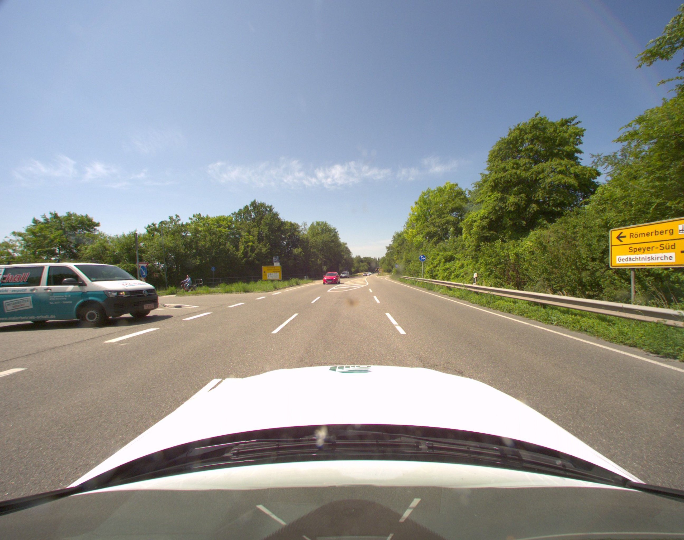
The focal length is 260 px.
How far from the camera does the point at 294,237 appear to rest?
5735 cm

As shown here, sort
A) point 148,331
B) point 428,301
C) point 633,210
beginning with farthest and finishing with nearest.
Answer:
point 428,301
point 633,210
point 148,331

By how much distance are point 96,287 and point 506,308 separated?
12.8m

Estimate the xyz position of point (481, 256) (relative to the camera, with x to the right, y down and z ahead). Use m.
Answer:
(9.22, -0.79, 17.49)

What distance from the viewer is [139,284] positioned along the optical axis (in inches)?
331

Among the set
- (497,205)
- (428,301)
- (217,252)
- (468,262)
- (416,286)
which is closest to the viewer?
(428,301)

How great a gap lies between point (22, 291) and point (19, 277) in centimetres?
47

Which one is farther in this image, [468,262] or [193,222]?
[193,222]

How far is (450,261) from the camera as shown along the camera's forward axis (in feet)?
73.7

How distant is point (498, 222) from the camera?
16.7 meters

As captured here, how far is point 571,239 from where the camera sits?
1103 cm

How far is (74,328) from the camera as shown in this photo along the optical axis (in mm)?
7259

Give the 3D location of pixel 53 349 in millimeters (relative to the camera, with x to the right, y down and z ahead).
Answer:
(-5955, 1619, 5193)

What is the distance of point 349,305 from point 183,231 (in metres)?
31.7

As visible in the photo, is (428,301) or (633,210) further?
(428,301)

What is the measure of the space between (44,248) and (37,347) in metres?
38.4

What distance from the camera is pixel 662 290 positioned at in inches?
240

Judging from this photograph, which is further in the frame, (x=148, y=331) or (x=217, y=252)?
(x=217, y=252)

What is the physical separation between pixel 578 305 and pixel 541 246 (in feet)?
16.4

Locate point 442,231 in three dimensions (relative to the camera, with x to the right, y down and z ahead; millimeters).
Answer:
(10987, -4186, 29436)

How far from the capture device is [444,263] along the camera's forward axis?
22.6 m

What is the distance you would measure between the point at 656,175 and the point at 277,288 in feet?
67.5

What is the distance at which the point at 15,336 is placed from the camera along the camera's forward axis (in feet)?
21.6
